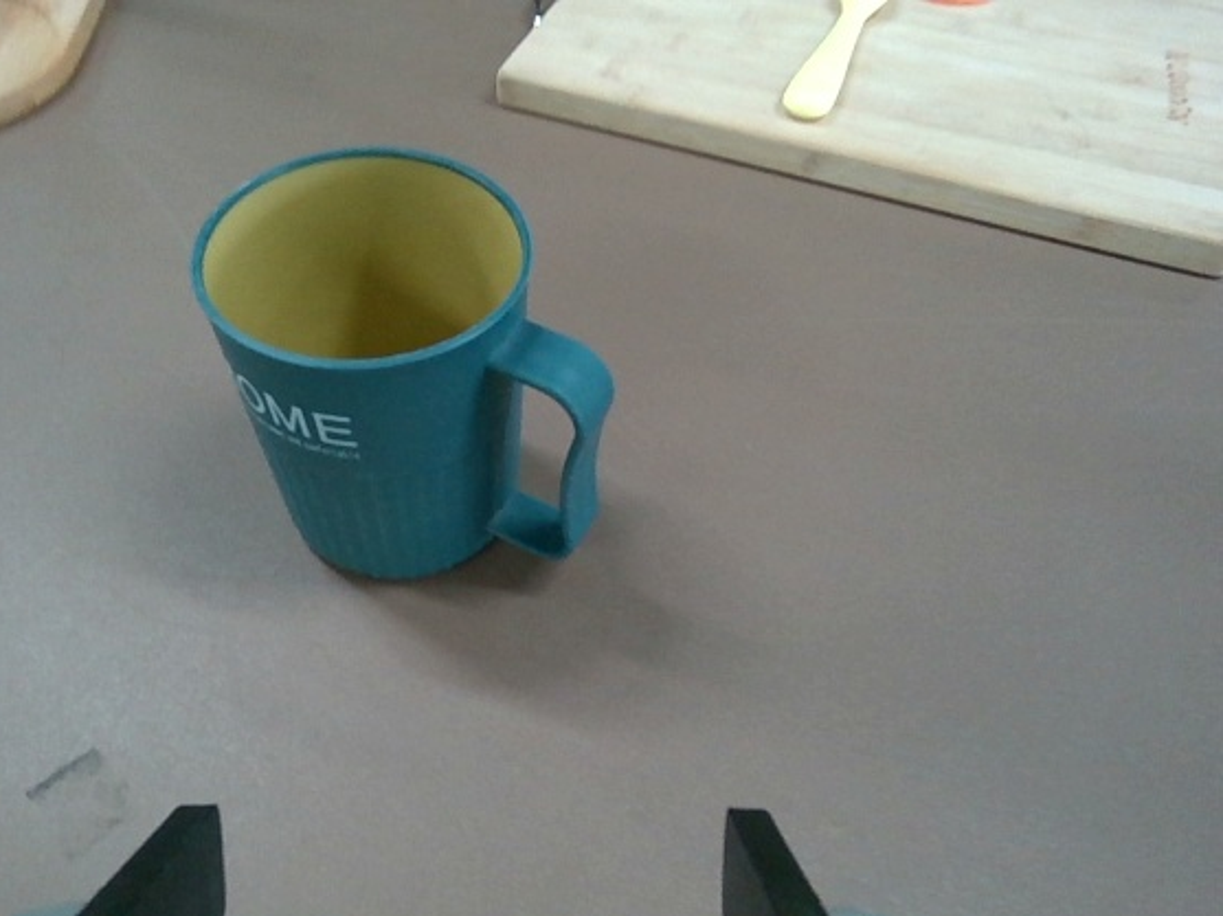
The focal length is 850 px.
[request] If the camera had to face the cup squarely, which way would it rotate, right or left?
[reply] left
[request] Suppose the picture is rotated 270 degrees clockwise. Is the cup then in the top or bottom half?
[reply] bottom
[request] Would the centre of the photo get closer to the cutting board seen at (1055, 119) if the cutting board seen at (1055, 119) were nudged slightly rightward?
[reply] no
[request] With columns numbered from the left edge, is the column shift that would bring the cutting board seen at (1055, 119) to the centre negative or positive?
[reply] negative
